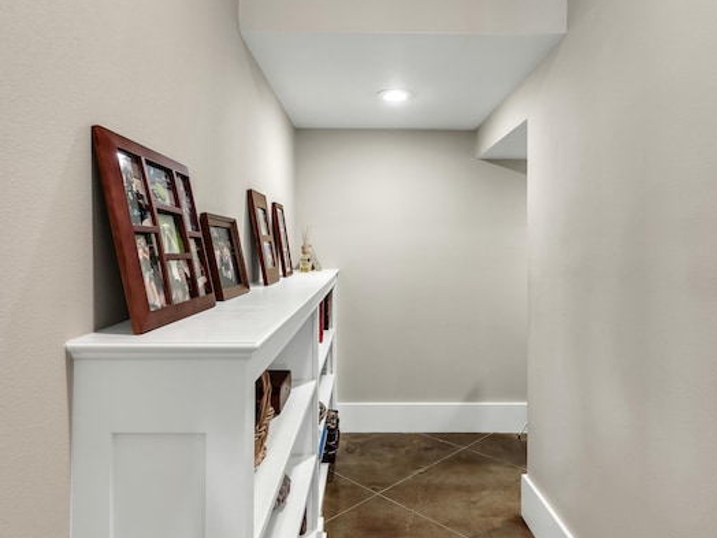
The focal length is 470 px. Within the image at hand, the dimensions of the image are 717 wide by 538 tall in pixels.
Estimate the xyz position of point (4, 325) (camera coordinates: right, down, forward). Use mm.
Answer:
(-494, 79, 689)

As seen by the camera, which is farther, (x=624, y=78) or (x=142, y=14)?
(x=624, y=78)

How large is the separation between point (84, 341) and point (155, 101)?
2.06 feet

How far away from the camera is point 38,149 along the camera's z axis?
2.52ft

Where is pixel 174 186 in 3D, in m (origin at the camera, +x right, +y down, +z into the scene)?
(-0.45, -0.20, 1.19)

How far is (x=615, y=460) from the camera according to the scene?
4.86 ft

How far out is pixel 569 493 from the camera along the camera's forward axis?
5.98 feet

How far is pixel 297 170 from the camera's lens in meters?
3.44

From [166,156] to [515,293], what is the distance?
111 inches

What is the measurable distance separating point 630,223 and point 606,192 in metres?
0.18

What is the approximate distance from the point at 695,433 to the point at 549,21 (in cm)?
156

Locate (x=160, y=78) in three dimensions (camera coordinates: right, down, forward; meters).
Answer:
(-0.48, -0.47, 1.20)

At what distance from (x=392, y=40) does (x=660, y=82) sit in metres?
1.05

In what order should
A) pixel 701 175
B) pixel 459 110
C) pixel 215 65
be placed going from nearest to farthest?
pixel 701 175, pixel 215 65, pixel 459 110

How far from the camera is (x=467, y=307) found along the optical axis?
3.46 m

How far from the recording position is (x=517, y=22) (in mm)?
1840

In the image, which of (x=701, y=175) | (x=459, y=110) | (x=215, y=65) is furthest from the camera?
(x=459, y=110)

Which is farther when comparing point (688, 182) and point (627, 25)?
point (627, 25)

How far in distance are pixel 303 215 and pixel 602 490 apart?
8.30 ft

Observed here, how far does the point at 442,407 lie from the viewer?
135 inches

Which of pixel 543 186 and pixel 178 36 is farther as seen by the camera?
pixel 543 186

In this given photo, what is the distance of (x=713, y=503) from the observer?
3.40ft

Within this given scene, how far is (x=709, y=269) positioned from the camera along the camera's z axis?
105cm
